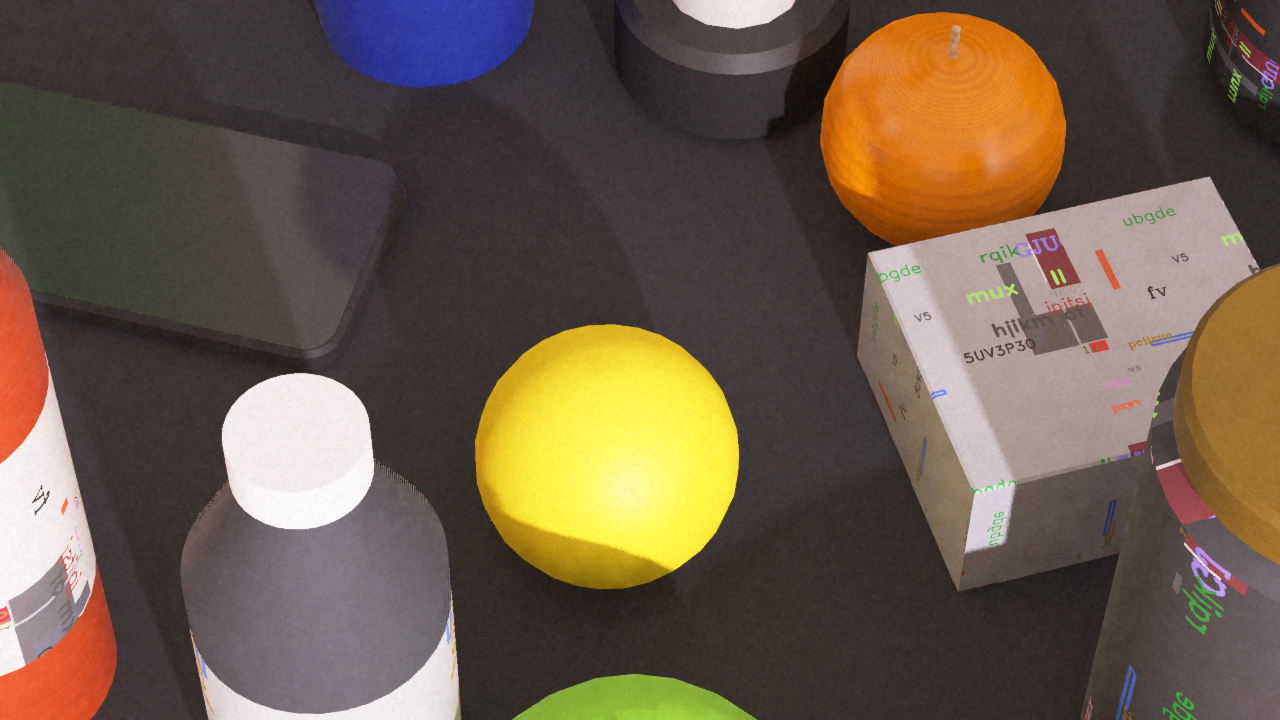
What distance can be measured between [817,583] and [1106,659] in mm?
97

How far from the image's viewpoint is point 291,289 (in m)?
0.81

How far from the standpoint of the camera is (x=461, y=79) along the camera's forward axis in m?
0.87

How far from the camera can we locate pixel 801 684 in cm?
74.9

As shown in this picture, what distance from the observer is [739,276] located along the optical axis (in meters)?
0.83

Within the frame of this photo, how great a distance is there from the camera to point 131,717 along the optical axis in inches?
29.19

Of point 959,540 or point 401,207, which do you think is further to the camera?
point 401,207

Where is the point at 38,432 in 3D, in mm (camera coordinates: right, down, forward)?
(-133, 16, 657)

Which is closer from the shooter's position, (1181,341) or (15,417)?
(15,417)

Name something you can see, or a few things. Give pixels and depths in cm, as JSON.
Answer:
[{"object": "bottle", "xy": [317, 570], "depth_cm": 61.3}, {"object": "ball", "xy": [606, 456], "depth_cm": 71.7}]

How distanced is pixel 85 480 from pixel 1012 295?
248 millimetres

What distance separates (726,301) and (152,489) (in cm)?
16.6

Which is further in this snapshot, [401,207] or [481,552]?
[401,207]

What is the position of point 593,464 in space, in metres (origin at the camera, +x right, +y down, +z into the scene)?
(-0.011, 0.025, 0.717)

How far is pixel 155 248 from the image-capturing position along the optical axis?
824 mm

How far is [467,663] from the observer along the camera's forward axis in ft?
2.47

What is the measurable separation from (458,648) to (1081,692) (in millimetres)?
158

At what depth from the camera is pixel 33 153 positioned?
0.84 metres
